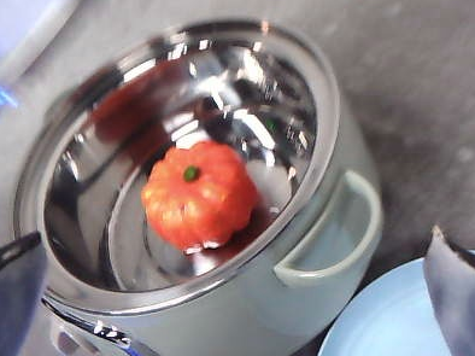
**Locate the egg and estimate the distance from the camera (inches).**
Not in this picture

**Let's figure out how wide the pumpkin is. [inches] A rough figure will do. Leave out the unit.**
3

